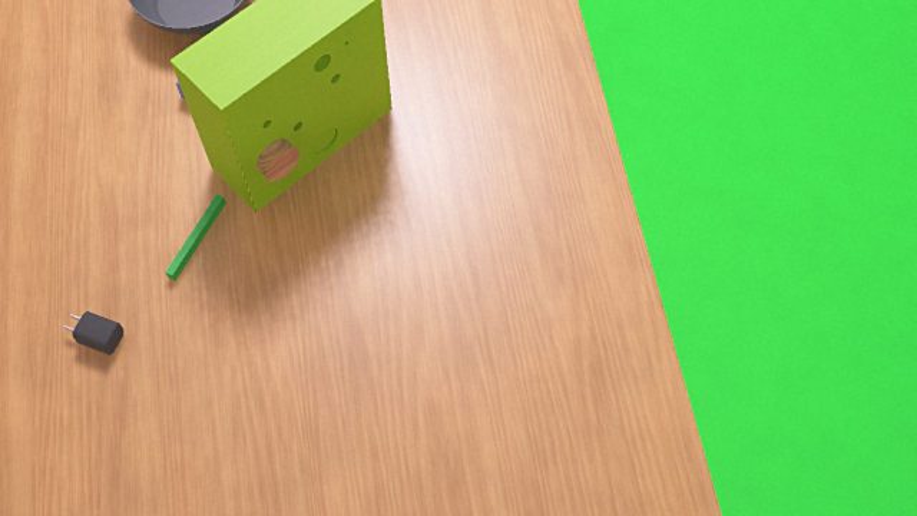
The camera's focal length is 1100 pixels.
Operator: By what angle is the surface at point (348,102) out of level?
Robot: 90°
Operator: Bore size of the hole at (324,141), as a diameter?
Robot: 3.5 cm
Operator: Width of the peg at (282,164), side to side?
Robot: 4.2 cm
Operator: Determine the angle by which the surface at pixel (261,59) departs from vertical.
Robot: 90°
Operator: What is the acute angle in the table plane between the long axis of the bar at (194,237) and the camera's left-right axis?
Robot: 65°
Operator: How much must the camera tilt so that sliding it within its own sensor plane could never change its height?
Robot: 27°
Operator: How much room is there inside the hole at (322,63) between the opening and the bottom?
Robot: 0.8 cm
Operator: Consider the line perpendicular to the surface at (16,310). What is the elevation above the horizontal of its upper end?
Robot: 90°
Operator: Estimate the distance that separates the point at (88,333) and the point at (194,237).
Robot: 14.0 cm
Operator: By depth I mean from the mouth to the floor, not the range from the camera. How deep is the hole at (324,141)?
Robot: 0.4 cm
